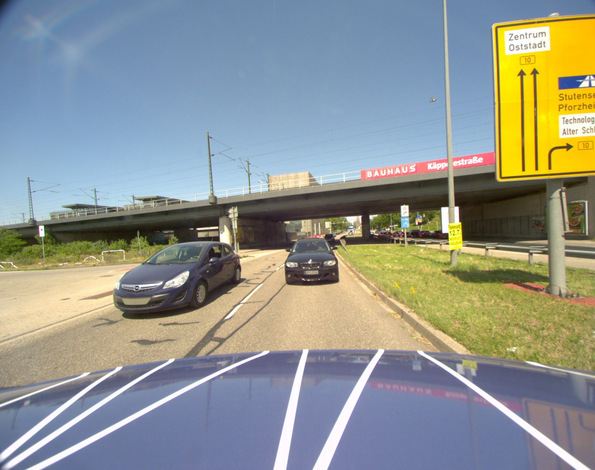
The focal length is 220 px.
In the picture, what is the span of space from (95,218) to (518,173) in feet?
167

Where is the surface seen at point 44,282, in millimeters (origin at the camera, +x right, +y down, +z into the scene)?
(-13224, 2467, 12190)

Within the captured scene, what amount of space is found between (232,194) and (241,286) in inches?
882

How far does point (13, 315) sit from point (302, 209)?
24958mm

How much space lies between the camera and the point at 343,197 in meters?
25.0

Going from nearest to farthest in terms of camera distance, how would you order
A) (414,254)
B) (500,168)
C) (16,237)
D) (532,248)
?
1. (500,168)
2. (414,254)
3. (532,248)
4. (16,237)

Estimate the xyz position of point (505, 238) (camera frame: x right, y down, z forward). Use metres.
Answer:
(24.32, 0.46, 25.13)

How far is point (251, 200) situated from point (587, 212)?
99.7 ft

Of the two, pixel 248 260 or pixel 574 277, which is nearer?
pixel 574 277

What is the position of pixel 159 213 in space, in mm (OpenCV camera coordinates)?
(-20416, -3194, 33958)

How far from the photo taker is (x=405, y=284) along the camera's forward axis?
6.01 meters

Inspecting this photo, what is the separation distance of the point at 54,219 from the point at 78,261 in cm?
3501

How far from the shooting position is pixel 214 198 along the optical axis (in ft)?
92.9

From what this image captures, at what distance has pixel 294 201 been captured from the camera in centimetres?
2721

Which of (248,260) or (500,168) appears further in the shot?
(248,260)

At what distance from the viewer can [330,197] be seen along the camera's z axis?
25.6m

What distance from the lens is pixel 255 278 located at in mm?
9180

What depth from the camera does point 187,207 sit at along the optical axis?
30.8 m

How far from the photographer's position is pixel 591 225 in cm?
1656

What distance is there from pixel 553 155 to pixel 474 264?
6179mm

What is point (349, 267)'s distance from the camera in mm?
9604

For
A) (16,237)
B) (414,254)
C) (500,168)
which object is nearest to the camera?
(500,168)

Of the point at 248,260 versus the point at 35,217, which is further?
the point at 35,217
